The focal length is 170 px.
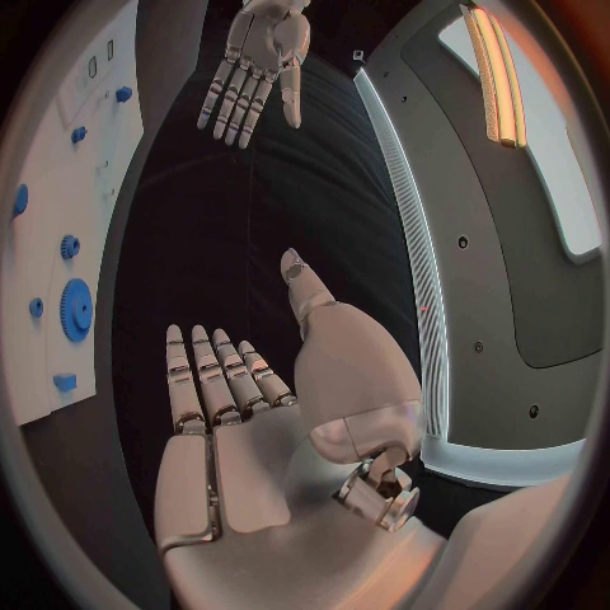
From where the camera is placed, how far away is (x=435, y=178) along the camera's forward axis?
1061mm

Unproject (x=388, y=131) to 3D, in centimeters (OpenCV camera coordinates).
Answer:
(98.2, -155.4, 138.4)

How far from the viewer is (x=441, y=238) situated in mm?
1098

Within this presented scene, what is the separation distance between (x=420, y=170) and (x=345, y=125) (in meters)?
0.780

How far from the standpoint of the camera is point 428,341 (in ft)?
3.653

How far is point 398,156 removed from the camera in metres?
1.348

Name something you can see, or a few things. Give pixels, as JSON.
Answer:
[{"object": "gear", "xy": [74, 311]}]

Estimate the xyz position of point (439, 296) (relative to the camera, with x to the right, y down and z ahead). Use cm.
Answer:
(111.5, -5.7, 111.1)

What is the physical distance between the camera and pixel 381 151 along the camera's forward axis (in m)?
1.513

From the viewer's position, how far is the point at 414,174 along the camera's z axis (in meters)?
1.230

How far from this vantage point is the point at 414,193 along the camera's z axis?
4.148ft

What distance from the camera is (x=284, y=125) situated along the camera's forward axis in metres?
0.842
